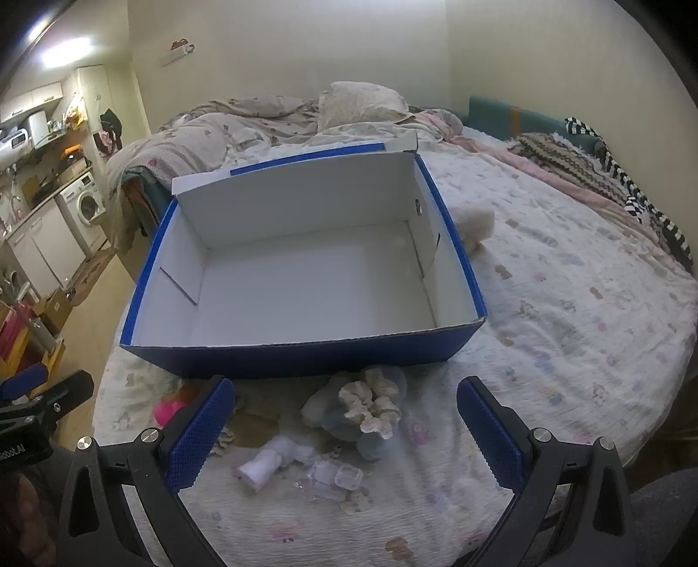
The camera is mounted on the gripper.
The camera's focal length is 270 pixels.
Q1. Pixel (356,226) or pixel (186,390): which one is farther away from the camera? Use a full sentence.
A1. Measured from the camera, the farther of pixel (356,226) and pixel (186,390) is pixel (356,226).

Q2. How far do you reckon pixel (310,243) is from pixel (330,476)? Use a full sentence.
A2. Measured point to point, pixel (310,243) and pixel (330,476) are 305 mm apart.

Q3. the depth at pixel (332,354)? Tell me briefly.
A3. Pixel (332,354) lies at roughly 209 mm from the camera.

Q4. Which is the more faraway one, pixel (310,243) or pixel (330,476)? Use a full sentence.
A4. Of pixel (310,243) and pixel (330,476), the one with the larger depth is pixel (310,243).

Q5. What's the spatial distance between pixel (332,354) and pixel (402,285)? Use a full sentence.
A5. Measured point to point, pixel (332,354) and pixel (402,285) are 165 mm apart.

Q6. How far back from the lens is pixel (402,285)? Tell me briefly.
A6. The camera sees pixel (402,285) at a depth of 337 mm.

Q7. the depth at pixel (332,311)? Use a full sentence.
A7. The distance between the camera and pixel (332,311) comes out to 327 mm.

